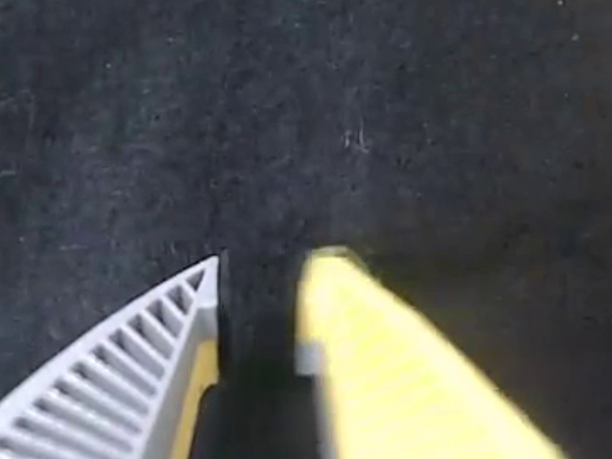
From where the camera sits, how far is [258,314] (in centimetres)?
13.9

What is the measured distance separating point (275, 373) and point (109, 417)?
50mm

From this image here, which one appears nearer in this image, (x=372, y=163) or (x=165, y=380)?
(x=165, y=380)

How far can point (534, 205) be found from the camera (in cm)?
14.0

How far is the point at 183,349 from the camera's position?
0.345ft

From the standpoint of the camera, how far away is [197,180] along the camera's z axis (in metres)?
0.139

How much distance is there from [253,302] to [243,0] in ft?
0.182

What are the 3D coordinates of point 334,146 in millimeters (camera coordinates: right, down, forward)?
(5, -15, 140)

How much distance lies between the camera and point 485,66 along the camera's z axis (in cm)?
14.0

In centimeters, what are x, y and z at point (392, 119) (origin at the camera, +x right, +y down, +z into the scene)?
(1.6, -2.0, 14.0)

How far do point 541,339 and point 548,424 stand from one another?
14 millimetres

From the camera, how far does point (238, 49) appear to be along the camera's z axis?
13.9 cm

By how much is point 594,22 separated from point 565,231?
1.50 inches

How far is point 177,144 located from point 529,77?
0.065 m

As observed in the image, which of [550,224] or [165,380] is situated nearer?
[165,380]

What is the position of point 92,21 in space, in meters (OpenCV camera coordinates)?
(-0.040, -0.039, 0.139)

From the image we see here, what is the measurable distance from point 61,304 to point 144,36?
51 millimetres

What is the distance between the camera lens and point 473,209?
14.0 cm

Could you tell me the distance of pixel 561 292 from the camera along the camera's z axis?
0.140 meters

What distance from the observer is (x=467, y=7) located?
14.0 centimetres
